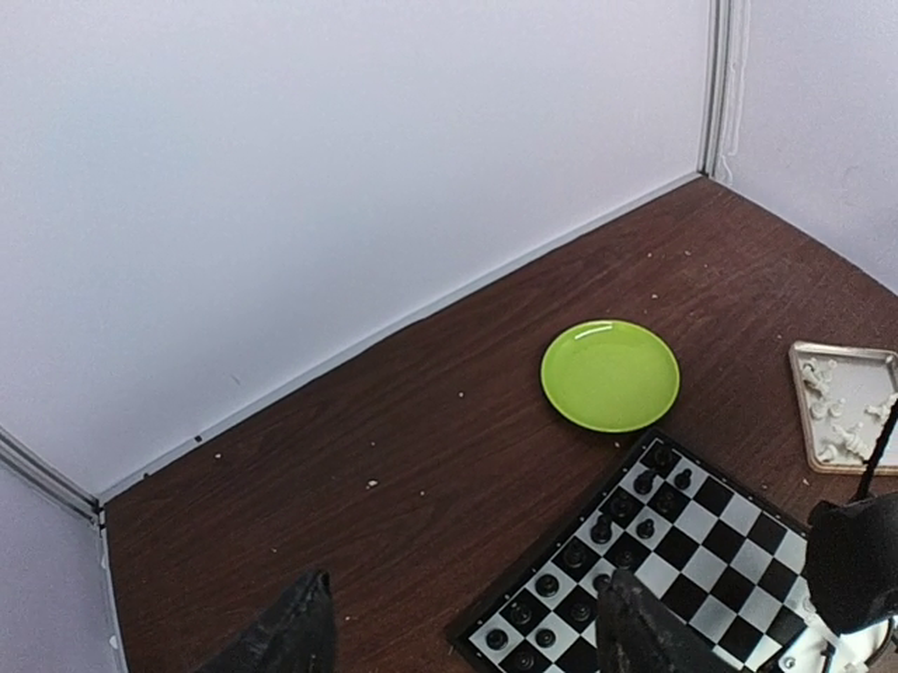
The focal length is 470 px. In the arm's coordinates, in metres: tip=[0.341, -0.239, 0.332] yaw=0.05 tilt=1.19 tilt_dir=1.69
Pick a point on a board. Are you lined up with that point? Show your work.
Board: at (721, 557)
Going straight down, the gripper lands: below the image
Offset right in the image ≈ 0.173 m
Offset up in the image ≈ 0.080 m
Image right, in the arm's axes = (cos(yaw), sin(yaw)) = (cos(0.05), sin(0.05)) = (0.999, 0.050)
Image up, in the arm's axes = (-sin(yaw), cos(yaw)) = (-0.050, 0.999)
Move = offset right * image right + offset up * image up = 0.173 * (0.999, 0.050) + 0.080 * (-0.050, 0.999) = (0.169, 0.089) m
Target = tip + move = (0.341, -0.239) + (0.169, 0.089) = (0.510, -0.150) m
Distance to move = sqrt(0.169^2 + 0.089^2) = 0.191 m
Lined up (within 0.02 m)? 0.191 >= 0.02, so no
